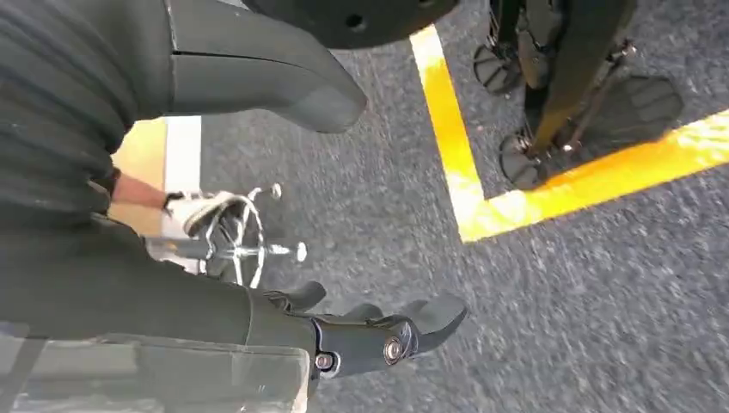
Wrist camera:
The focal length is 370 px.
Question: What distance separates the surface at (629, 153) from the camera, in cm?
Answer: 52.5cm or so.

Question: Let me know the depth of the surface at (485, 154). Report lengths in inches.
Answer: Looks like 26.6in.

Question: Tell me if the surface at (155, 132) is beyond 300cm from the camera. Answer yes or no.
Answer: no

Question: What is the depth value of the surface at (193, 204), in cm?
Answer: The depth is 112.6cm.

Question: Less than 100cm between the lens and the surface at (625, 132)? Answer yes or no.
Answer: yes

